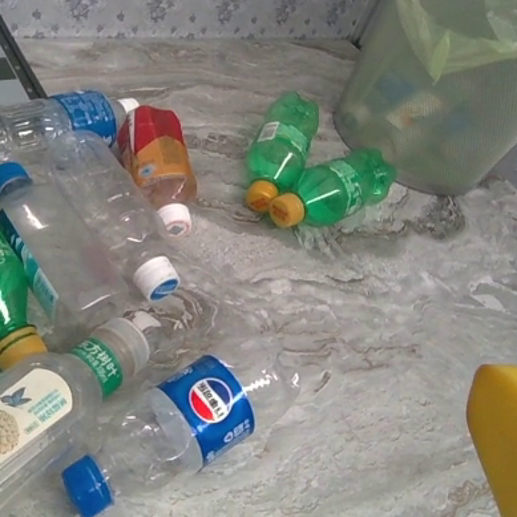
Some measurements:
### If this photo were flipped horizontally, left to right, would the white-labelled bottle located at (21, 427) be on the left or right side of the green bottle located at (278, 153)?
right

### If the arm must stay on the far side of the blue-capped bottle located at (237, 390) from the white-labelled bottle located at (21, 427), which side of the blue-capped bottle located at (237, 390) should it be on, left or right?
right

### A robot must reject the incorrect claim about distance to the camera. Which does it reject: the white-labelled bottle located at (21, 427) is nearer or the green bottle located at (278, 153) is nearer?
the green bottle is nearer

